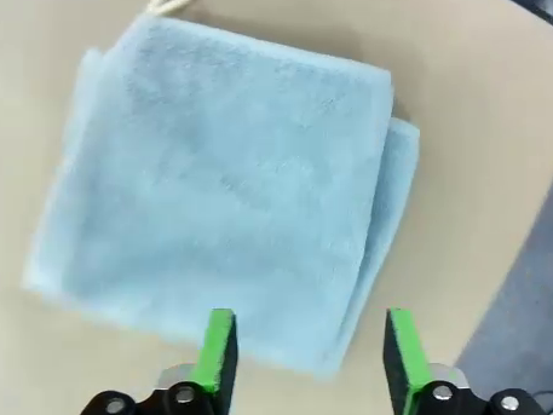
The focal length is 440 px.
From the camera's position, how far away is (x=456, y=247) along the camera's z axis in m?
0.266

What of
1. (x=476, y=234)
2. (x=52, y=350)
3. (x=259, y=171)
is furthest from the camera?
(x=52, y=350)

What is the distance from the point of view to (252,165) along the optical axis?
0.241 m

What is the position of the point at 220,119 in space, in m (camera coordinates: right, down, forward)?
(-0.031, -0.049, 0.238)

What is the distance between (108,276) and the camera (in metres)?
0.240

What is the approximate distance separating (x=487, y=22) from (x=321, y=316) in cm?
21.0

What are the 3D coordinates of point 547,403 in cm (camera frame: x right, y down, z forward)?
(92.8, 66.8, 119.2)

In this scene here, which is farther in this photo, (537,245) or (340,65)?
(537,245)

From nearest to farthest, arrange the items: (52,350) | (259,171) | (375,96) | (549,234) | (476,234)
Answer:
(375,96), (259,171), (476,234), (52,350), (549,234)

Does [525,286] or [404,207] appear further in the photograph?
[525,286]

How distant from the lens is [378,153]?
229 millimetres

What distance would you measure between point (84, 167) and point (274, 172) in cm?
10.9

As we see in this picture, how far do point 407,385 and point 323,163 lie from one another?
14.4 centimetres

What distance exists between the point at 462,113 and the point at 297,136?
0.106 meters

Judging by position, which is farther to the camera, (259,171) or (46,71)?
(46,71)

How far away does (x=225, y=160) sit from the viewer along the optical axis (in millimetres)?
242

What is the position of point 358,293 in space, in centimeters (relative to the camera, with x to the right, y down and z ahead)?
(5.0, 5.2, 26.0)

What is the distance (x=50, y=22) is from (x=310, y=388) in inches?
13.07

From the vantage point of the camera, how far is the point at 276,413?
0.311m

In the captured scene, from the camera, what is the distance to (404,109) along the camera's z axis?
0.253 metres

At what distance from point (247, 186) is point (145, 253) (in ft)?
0.229

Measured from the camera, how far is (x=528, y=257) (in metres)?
1.112

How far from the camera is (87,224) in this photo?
0.236 m
